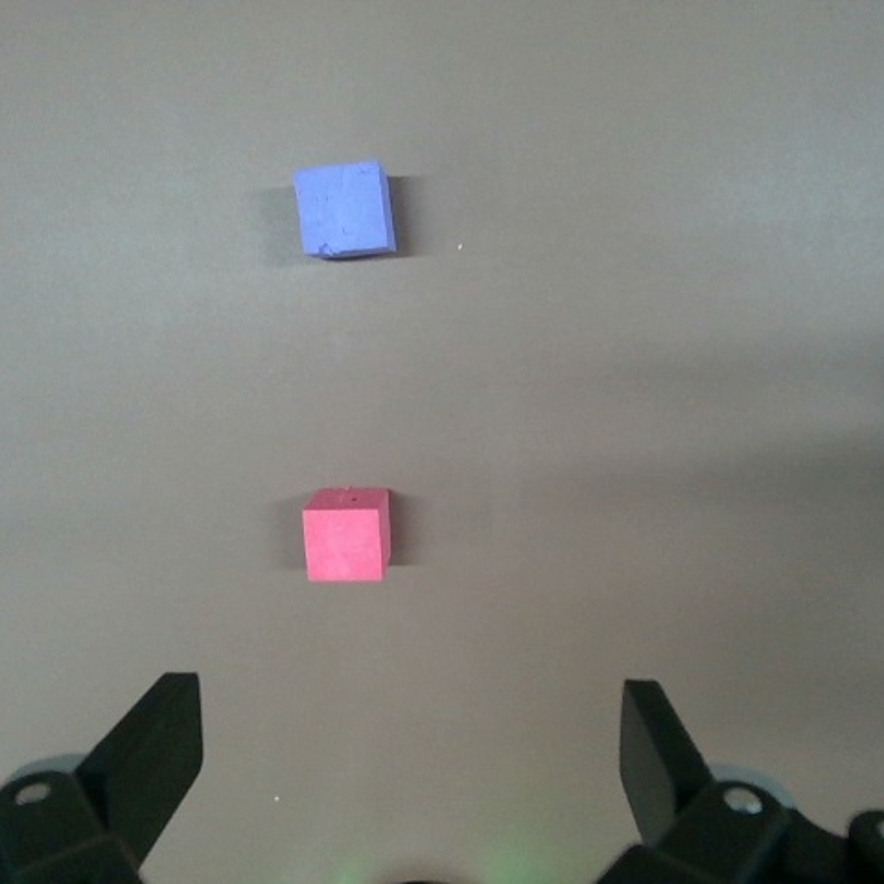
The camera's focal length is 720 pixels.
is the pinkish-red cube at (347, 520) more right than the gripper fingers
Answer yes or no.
no
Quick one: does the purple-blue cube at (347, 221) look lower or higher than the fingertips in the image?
The purple-blue cube at (347, 221) is higher in the image.
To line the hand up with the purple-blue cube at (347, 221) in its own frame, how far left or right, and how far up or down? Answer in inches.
Move 2.7 inches to the left and 7.6 inches up.
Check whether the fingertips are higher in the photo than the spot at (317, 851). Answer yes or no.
Yes.
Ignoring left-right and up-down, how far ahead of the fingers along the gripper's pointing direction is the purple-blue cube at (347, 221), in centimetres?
Roughly 35.5 centimetres ahead of the tips.
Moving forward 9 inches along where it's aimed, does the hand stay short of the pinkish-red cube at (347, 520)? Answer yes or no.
yes
